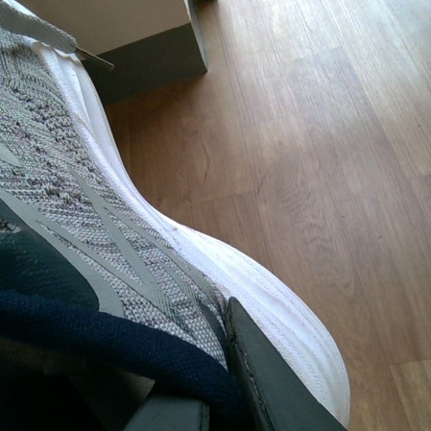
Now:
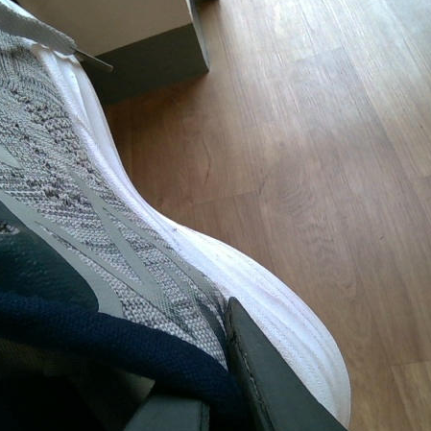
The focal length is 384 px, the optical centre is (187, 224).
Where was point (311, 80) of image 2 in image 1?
[309, 79]
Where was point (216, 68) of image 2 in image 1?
[214, 68]
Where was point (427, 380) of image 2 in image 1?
[426, 379]
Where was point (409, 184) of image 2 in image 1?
[407, 183]
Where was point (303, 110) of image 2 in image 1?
[302, 110]
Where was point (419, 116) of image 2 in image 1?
[417, 115]
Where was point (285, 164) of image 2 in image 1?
[283, 164]
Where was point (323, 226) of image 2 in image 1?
[321, 225]
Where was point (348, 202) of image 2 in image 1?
[347, 201]
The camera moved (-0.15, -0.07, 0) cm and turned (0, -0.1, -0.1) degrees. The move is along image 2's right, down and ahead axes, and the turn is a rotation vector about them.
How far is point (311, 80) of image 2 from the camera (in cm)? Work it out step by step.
Same point in image 1: (309, 79)
Lens distortion: small
With the camera's turn undone = (309, 79) rotated by (0, 0.1, 0.1) degrees = (310, 79)
Shift in x = 310 - 311 = -1 px, too small to triangulate
Depth by eye ≈ 66.9 cm
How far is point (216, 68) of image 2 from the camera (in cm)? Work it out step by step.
Same point in image 1: (214, 68)
Lens distortion: small
With the camera's turn undone = (214, 68) rotated by (0, 0.1, 0.1) degrees = (215, 68)
Shift in x = 215 - 216 = -1 px, too small to triangulate
Depth by eye ≈ 75.3 cm
